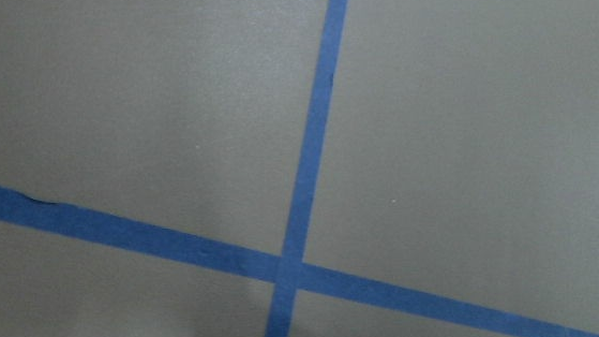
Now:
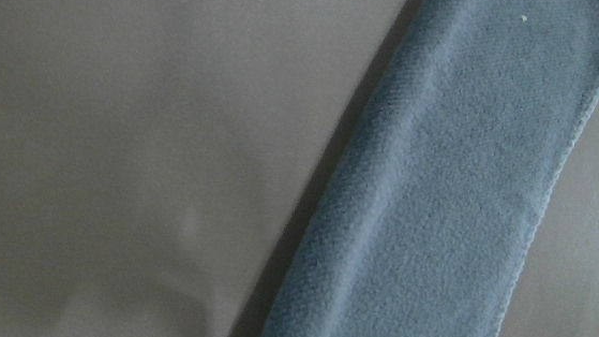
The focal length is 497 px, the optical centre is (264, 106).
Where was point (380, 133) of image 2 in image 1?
out of view
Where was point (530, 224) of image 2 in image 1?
out of view
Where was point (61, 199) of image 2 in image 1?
out of view
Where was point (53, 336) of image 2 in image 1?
out of view
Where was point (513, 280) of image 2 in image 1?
out of view
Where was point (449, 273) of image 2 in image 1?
out of view
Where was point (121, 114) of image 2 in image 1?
out of view
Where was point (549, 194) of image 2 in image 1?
out of view
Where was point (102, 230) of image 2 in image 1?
out of view
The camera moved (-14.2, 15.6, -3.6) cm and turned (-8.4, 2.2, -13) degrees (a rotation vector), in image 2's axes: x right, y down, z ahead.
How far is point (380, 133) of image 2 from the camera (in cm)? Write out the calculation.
Match in image 1: out of view, so can't triangulate
Depth ≈ 18.7 cm
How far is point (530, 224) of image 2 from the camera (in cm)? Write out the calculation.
Match in image 1: out of view, so can't triangulate
Depth ≈ 24.7 cm
